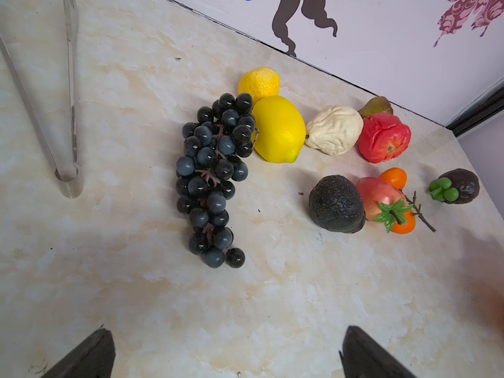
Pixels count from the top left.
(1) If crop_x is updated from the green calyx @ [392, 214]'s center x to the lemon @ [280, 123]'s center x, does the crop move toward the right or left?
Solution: left
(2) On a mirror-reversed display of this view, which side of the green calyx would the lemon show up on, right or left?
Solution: right
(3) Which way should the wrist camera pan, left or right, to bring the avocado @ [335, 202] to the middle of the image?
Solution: right
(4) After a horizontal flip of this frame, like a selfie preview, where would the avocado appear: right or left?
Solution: left
